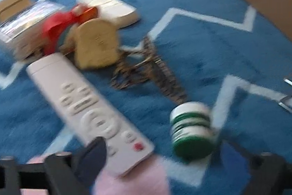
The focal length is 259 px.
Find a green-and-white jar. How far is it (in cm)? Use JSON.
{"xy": [191, 133], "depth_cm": 17.4}
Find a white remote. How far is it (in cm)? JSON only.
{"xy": [90, 109], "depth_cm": 20.6}
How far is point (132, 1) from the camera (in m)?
0.374
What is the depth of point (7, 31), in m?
0.250
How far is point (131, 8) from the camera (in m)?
0.330
